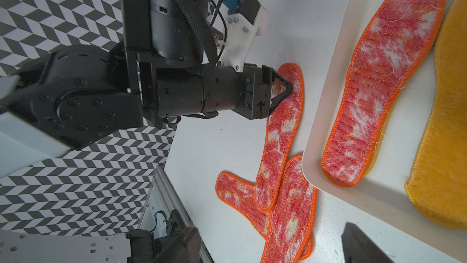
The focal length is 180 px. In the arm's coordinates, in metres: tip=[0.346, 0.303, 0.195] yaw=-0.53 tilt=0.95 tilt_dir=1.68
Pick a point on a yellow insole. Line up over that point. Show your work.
Yellow insole: at (454, 184)
Where the gripper would land: (342, 203)
Gap right in the image ≈ 0.095 m
Gap up in the image ≈ 0.021 m
Image right, in the arm's axes = (cos(yaw), sin(yaw)) = (cos(-0.53), sin(-0.53)) = (0.863, -0.506)
Image up, in the arm's axes = (-sin(yaw), cos(yaw)) = (0.506, 0.863)
Move = gap right · image right + gap up · image up = 0.095 · (0.863, -0.506) + 0.021 · (0.506, 0.863) = (0.093, -0.030) m
Target = tip + move = (0.346, 0.303) + (0.093, -0.030) = (0.439, 0.273) m
Distance to move = √(0.093² + (-0.030)²) = 0.098 m
Lined up before the move (within 0.02 m)? 0.098 ≥ 0.02, so no
